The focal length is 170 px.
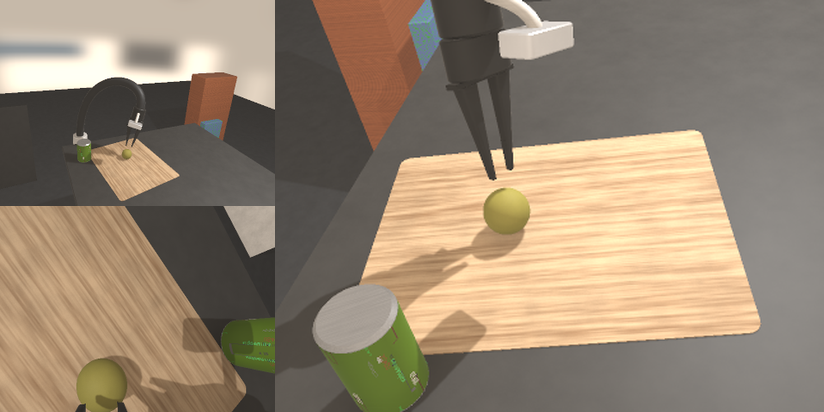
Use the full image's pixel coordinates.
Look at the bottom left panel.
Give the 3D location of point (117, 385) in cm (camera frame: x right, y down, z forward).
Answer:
(-2.2, 7.7, 17.0)

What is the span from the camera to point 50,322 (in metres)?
0.202

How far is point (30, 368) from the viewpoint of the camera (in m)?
0.187

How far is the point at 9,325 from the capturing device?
184 mm

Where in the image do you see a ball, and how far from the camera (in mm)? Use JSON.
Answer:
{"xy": [101, 386], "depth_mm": 163}

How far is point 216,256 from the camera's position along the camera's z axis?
0.317 m

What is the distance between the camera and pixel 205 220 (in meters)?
0.320

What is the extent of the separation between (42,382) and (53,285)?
0.120 m

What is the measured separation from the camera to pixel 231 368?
0.970 feet

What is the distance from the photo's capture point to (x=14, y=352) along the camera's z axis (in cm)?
18.2

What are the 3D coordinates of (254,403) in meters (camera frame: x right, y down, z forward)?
(0.185, 0.155, 0.305)

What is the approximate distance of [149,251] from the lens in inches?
10.55
